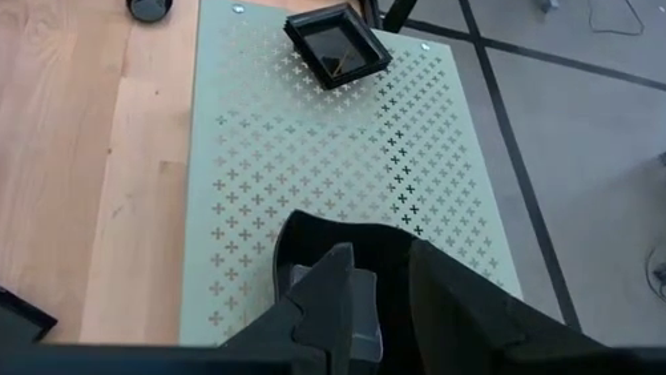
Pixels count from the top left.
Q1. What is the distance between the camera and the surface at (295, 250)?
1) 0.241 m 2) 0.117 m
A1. 1)

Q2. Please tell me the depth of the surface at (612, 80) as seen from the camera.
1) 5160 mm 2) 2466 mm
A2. 2)

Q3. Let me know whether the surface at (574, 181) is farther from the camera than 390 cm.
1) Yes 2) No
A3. 2)

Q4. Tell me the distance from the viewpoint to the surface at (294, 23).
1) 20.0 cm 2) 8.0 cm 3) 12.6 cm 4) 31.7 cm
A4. 4)

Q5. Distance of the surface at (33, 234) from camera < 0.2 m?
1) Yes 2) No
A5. 2)

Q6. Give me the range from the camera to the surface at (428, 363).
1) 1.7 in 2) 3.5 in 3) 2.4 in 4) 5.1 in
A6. 2)

